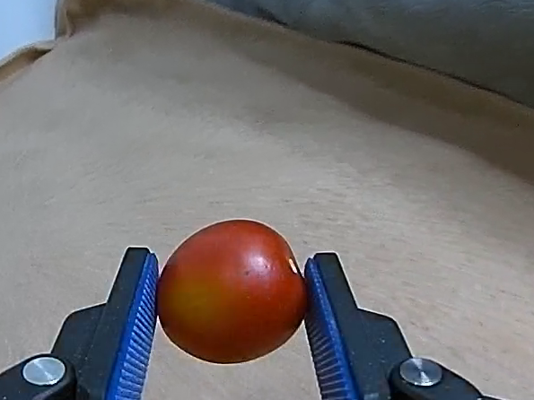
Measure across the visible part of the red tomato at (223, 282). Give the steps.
Actual span ≈ 3.0 cm
Endpoints: (201, 230), (257, 357)
Span in pixels = √((257 - 201)² + (357 - 230)²) = 139 px
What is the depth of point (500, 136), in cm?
24.6
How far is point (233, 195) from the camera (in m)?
0.270
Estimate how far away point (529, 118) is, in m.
0.237
